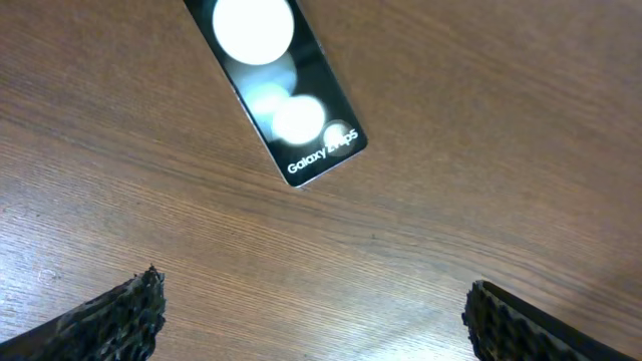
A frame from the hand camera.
In terms of distance to the camera, which is greater: point (606, 215) or point (210, 274)? Answer in a sentence.
Point (606, 215) is the farther one.
Depth to point (219, 211), please. Answer in centimetres. A rough figure will do. Tell me briefly.
Estimated at 25 cm.
the depth at point (422, 179) (centimetres)? A rough figure will do. Tell me briefly.
Roughly 28 cm from the viewpoint.
So how far away from us is point (317, 235) in this picture (centimetres)? A rough figure will do. Tell me briefly.
About 27 cm from the camera.
